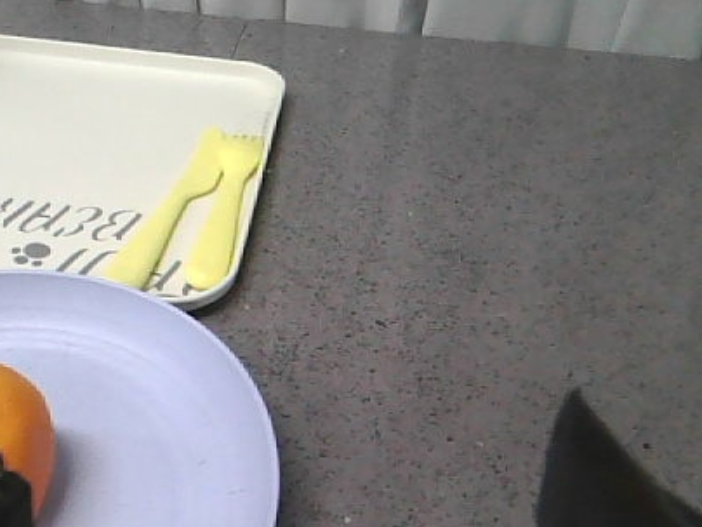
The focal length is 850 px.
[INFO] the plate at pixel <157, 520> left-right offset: Left: 4.3 centimetres.
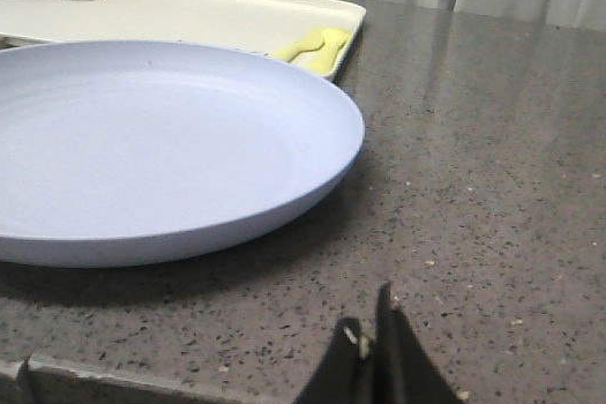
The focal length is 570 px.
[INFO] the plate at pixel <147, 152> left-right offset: Left: 11.9 centimetres.
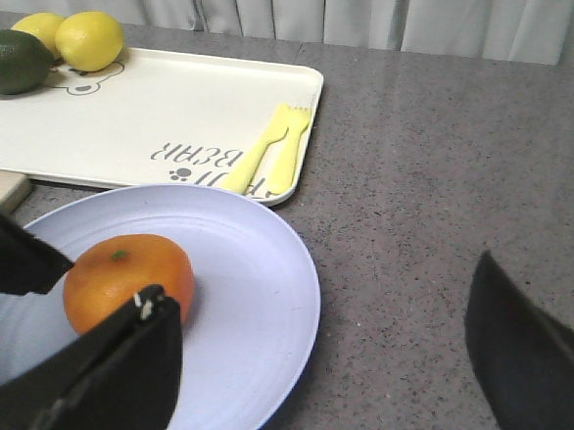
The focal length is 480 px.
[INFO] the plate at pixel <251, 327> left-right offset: Left: 4.3 centimetres.
